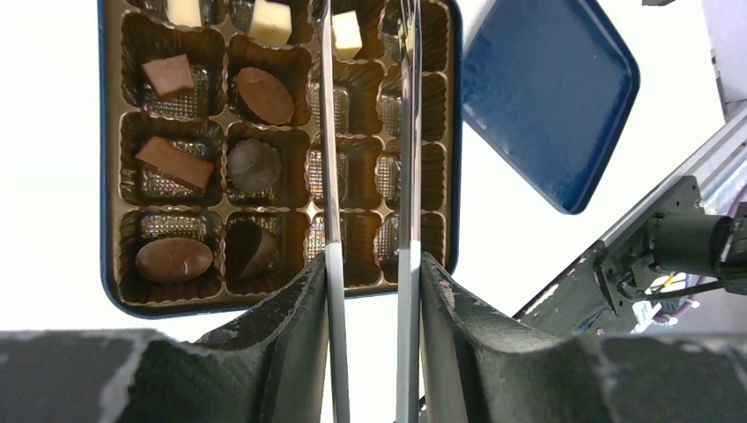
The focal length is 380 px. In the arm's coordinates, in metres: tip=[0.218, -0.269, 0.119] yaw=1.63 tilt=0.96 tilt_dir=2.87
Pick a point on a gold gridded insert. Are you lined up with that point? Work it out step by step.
Gold gridded insert: pixel (203, 121)
Going straight down, the gripper lands at: (303, 242)
Error right in the image ≈ -0.059 m
Error up in the image ≈ 0.063 m
Image right, in the arm's axes = (cos(yaw), sin(yaw)) = (cos(1.63), sin(1.63)) = (-0.059, 0.998)
Image up, in the arm's axes = (-sin(yaw), cos(yaw)) = (-0.998, -0.059)
Move = error right · image right + error up · image up = -0.059 · (-0.059, 0.998) + 0.063 · (-0.998, -0.059) = (-0.059, -0.063) m
New position = tip + move = (0.218, -0.269) + (-0.059, -0.063) = (0.159, -0.332) m
Length of the move = √((-0.059)² + (-0.063)²) = 0.086 m
Lined up (within 0.02 m)? 0.086 ≥ 0.02, so no
